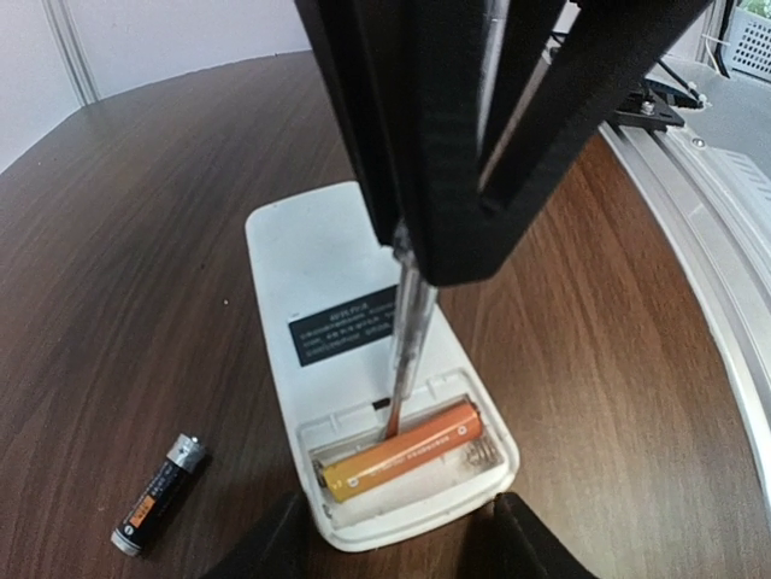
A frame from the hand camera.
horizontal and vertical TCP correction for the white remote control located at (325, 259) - Left: 26 mm; up: 43 mm
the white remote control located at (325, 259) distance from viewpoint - 137 mm
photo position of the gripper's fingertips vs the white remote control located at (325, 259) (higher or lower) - Lower
